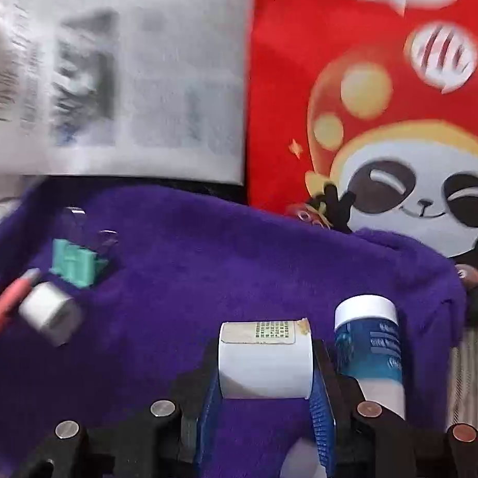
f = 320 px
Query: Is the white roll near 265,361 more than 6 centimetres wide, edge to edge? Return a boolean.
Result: false
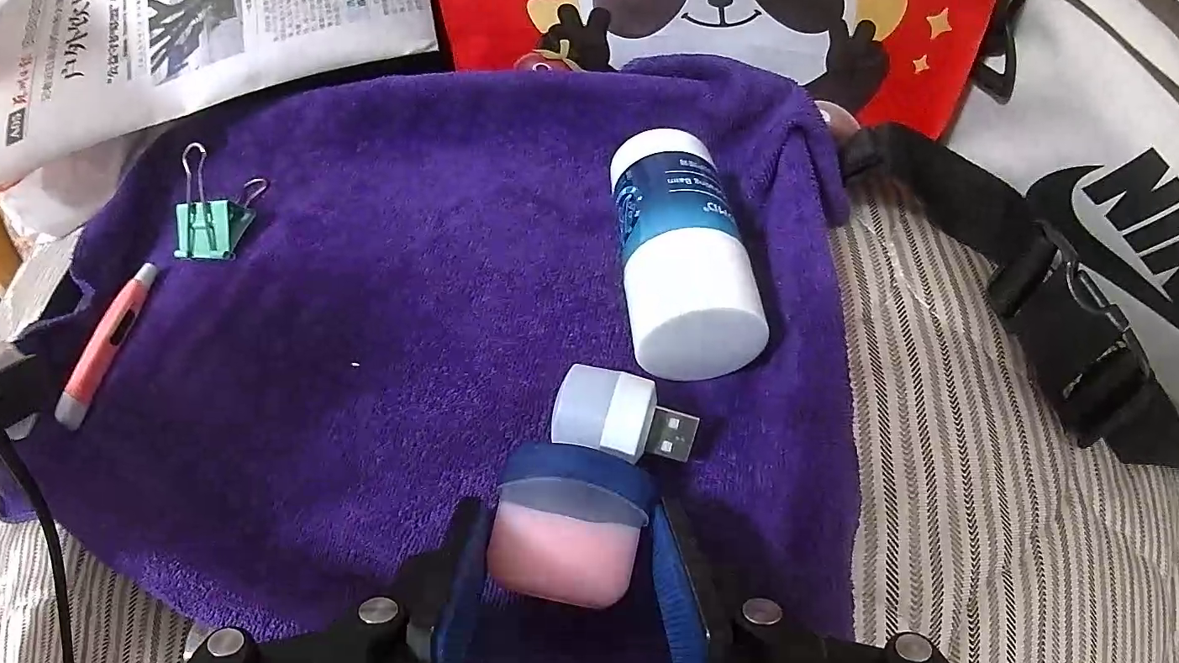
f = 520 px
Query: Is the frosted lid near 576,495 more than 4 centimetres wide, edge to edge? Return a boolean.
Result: false
